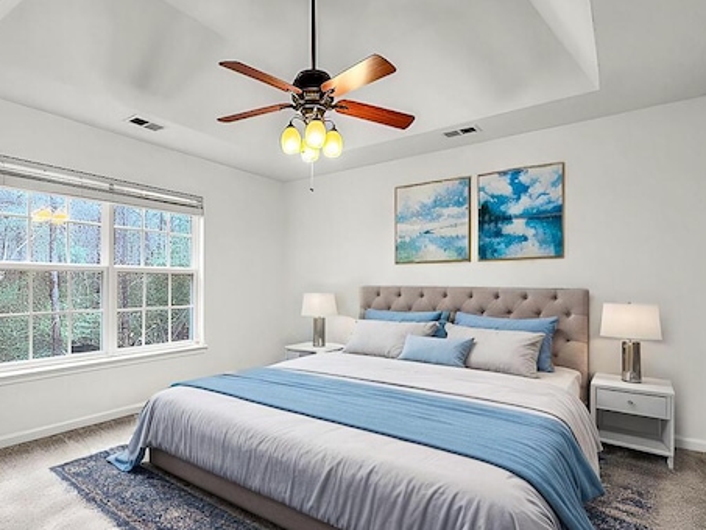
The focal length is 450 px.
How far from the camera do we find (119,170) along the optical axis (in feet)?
12.7

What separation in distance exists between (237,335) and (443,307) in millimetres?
2304

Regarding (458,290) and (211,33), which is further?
(458,290)

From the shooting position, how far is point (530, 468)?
5.76ft

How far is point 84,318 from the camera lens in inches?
146

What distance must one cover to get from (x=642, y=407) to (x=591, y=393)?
306mm

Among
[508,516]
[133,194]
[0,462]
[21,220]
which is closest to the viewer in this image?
[508,516]

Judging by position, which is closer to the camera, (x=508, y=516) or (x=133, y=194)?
(x=508, y=516)

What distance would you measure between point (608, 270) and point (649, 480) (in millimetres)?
1557

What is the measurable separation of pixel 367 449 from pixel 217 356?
3.22m

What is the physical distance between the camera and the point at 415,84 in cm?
377

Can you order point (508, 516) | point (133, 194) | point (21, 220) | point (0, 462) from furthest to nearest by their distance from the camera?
point (133, 194) → point (21, 220) → point (0, 462) → point (508, 516)

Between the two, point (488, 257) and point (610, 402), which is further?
point (488, 257)

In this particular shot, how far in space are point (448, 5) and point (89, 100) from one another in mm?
2623

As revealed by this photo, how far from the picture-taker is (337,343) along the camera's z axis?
5117mm

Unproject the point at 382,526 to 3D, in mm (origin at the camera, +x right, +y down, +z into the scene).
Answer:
(111, 1033, 1743)

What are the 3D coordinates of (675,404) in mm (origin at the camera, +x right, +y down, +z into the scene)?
(2372, 1048, 3523)

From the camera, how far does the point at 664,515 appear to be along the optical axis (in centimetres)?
250

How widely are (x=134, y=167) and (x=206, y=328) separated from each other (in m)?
1.74

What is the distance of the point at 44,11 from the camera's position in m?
2.65

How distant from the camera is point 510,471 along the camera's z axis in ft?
5.61

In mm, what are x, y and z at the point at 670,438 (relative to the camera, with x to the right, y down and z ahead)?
(2101, 1170, 3153)

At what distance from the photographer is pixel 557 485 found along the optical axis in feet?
5.85
